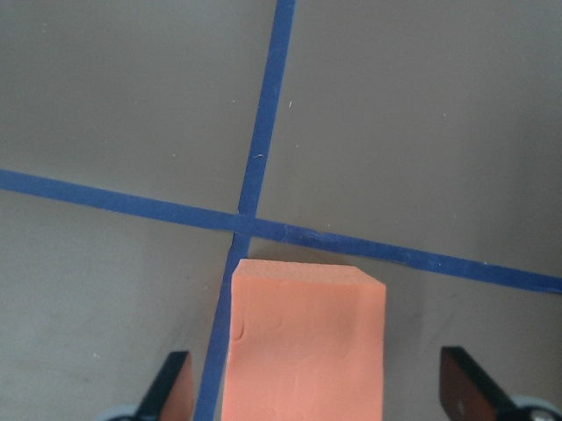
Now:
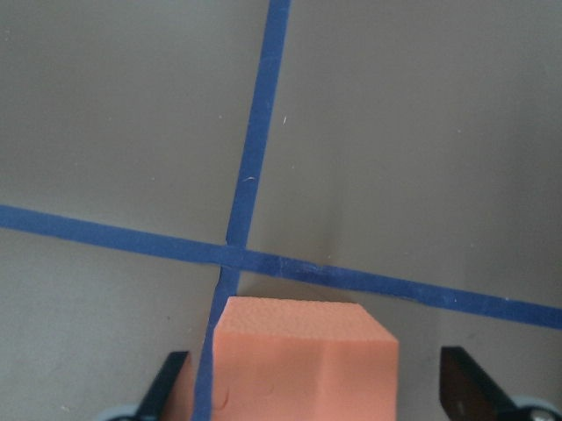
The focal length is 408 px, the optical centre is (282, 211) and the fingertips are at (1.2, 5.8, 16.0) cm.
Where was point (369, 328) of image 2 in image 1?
[362, 278]
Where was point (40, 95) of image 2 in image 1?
[74, 80]
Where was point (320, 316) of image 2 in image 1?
[320, 271]
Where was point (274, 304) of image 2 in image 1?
[280, 264]
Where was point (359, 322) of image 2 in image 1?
[354, 275]
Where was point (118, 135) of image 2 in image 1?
[143, 117]
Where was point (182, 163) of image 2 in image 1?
[199, 142]
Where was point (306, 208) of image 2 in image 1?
[309, 182]
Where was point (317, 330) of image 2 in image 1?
[317, 278]
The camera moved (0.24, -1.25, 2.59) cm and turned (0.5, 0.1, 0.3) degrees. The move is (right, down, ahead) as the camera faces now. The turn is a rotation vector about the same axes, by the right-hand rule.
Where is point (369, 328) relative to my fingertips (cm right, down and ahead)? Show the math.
Match in image 1: (362, 278)
Lens distortion: small
Corrected for the turn = (362, 278) rotated by (-0.5, -0.1, -0.3) degrees = (362, 281)
Shift in y = 281 − 328 = -47 px
Pixels from centre = 281 − 211 = 70 px
Depth = (focal length × move down − pixels from centre × move ahead) / shift = (408 × (-1.25) − 70 × 2.59) / (-47) = (-510 − 181.3) / (-47) = -691.3 / (-47) = 14.7 cm
Right of the camera = (x − centre x) × depth / focal length = (369 − 282) × 14.7 / 408 = 3.1 cm
Down from the camera = (y − centre y) × depth / focal length = (328 − 211) × 14.7 / 408 = 4.2 cm
Offset = (right, down, depth) − fingertips = (3.1, 4.2, 14.7) − (1.2, 5.8, 16.0) = (1.9, -1.6, -1.3) cm
If I closed now, would that point be between the fingertips? maybe
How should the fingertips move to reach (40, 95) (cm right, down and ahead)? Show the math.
Match in image 1: (74, 80)
Lens distortion: small
Corrected for the turn = (74, 80) rotated by (-0.5, -0.1, -0.3) degrees = (73, 85)
Shift in x = 73 − 40 = 33 px
Pixels from centre = 73 − 282 = -209 px
Depth = (focal length × move right − pixels from centre × move ahead) / shift = (408 × 0.24 − (-209) × 2.59) / 33 = (97.92 − (-541.31)) / 33 = 639.23 / 33 = 19.4 cm
Right of the camera = (x − centre x) × depth / focal length = (40 − 282) × 19.4 / 408 = -11.5 cm
Down from the camera = (y − centre y) × depth / focal length = (95 − 211) × 19.4 / 408 = -5.5 cm
Offset = (right, down, depth) − fingertips = (-11.5, -5.5, 19.4) − (1.2, 5.8, 16.0) = (-12.7, -11.3, 3.4) cm
If I closed now, would that point be between the fingertips? no
